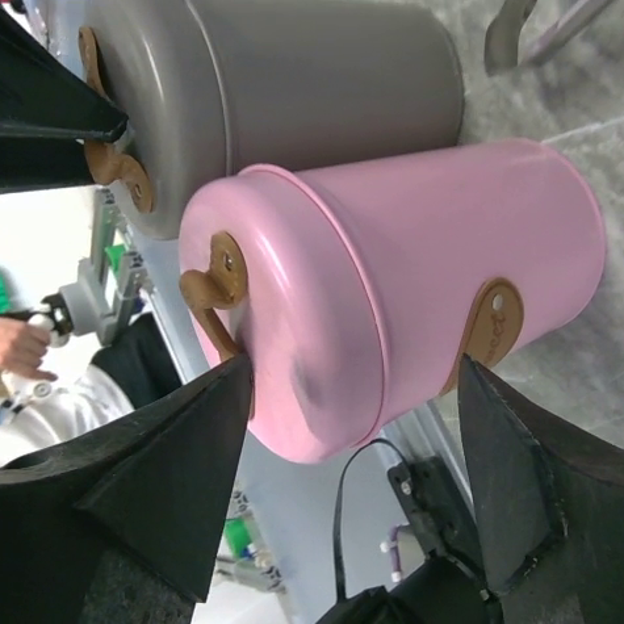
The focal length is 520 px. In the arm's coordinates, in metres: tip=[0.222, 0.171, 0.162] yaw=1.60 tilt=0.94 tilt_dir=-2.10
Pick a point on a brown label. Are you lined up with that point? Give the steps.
Brown label: at (495, 318)
Going straight down, the gripper lands at: (386, 354)
Error right in the picture ≈ -0.001 m
Error up in the picture ≈ -0.005 m, after correcting for the viewing angle (in raw pixels, the point is above the landing spot)
Picture right, in the arm's axes = (cos(yaw), sin(yaw)) = (cos(1.60), sin(1.60)) = (-0.029, 1.000)
Picture up, in the arm's axes = (-sin(yaw), cos(yaw)) = (-1.000, -0.029)
Move = error right × picture right + error up × picture up = -0.001 × (-0.029, 1.000) + (-0.005) × (-1.000, -0.029) = (0.005, -0.001) m
New position = tip + move = (0.222, 0.171) + (0.005, -0.001) = (0.227, 0.170) m
Length of the move = √(0.005² + (-0.001)²) = 0.005 m
Lined up (within 0.02 m)? 0.005 < 0.02, so yes
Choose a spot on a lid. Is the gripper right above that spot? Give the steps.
Lid: at (297, 308)
Going straight down, the gripper lands at: (386, 354)
Error right in the picture ≈ -0.013 m
Error up in the picture ≈ 0.018 m
Picture right, in the arm's axes = (cos(yaw), sin(yaw)) = (cos(1.60), sin(1.60)) = (-0.029, 1.000)
Picture up, in the arm's axes = (-sin(yaw), cos(yaw)) = (-1.000, -0.029)
Move = error right × picture right + error up × picture up = -0.013 × (-0.029, 1.000) + 0.018 × (-1.000, -0.029) = (-0.018, -0.014) m
New position = tip + move = (0.222, 0.171) + (-0.018, -0.014) = (0.204, 0.157) m
Length of the move = √((-0.018)² + (-0.014)²) = 0.023 m
Lined up (within 0.02 m)? 0.023 ≥ 0.02, so no
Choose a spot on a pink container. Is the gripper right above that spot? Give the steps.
Pink container: at (352, 276)
Going straight down, the gripper lands at: (386, 354)
Error right in the picture ≈ -0.010 m
Error up in the picture ≈ 0.024 m
Picture right, in the arm's axes = (cos(yaw), sin(yaw)) = (cos(1.60), sin(1.60)) = (-0.029, 1.000)
Picture up, in the arm's axes = (-sin(yaw), cos(yaw)) = (-1.000, -0.029)
Move = error right × picture right + error up × picture up = -0.010 × (-0.029, 1.000) + 0.024 × (-1.000, -0.029) = (-0.024, -0.011) m
New position = tip + move = (0.222, 0.171) + (-0.024, -0.011) = (0.198, 0.160) m
Length of the move = √((-0.024)² + (-0.011)²) = 0.026 m
Lined up (within 0.02 m)? 0.026 ≥ 0.02, so no
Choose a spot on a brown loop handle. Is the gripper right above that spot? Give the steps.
Brown loop handle: at (111, 164)
Going straight down, the gripper lands at: (386, 354)
Error right in the picture ≈ -0.133 m
Error up in the picture ≈ 0.045 m
Picture right, in the arm's axes = (cos(yaw), sin(yaw)) = (cos(1.60), sin(1.60)) = (-0.029, 1.000)
Picture up, in the arm's axes = (-sin(yaw), cos(yaw)) = (-1.000, -0.029)
Move = error right × picture right + error up × picture up = -0.133 × (-0.029, 1.000) + 0.045 × (-1.000, -0.029) = (-0.041, -0.134) m
New position = tip + move = (0.222, 0.171) + (-0.041, -0.134) = (0.181, 0.037) m
Length of the move = √((-0.041)² + (-0.134)²) = 0.140 m
Lined up (within 0.02 m)? 0.140 ≥ 0.02, so no
